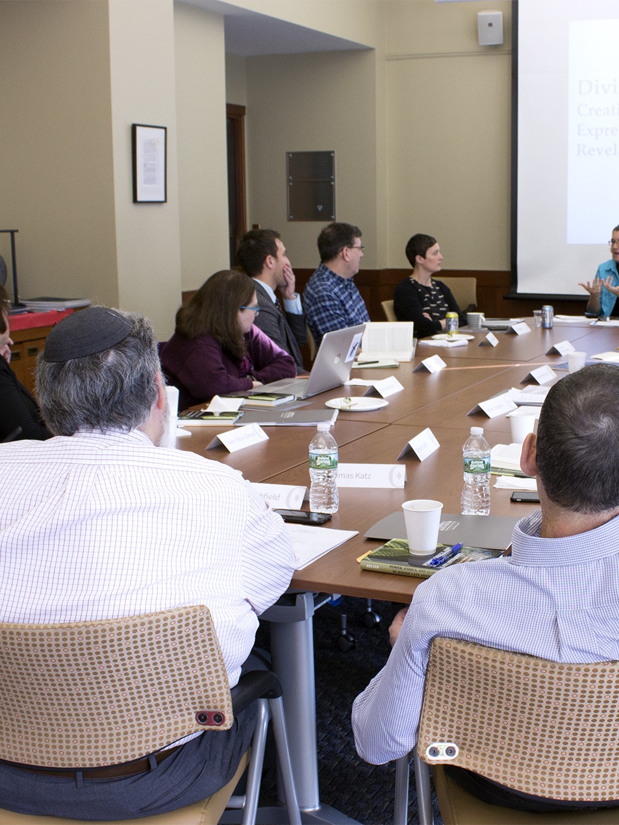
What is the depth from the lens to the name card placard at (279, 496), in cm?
247.1
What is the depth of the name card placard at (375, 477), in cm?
263.7
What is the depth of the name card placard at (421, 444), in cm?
289.1
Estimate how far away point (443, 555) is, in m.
1.951
